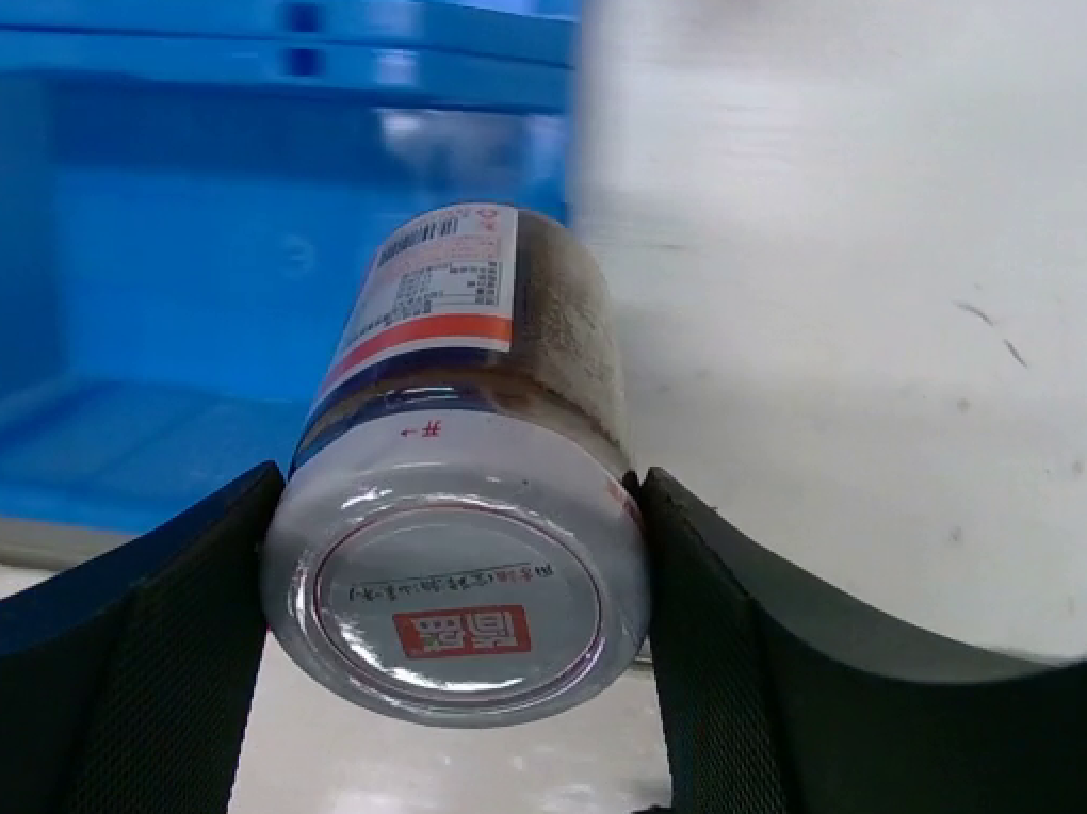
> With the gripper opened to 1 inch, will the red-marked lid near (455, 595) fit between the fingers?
No.
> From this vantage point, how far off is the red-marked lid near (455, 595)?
12.4 centimeters.
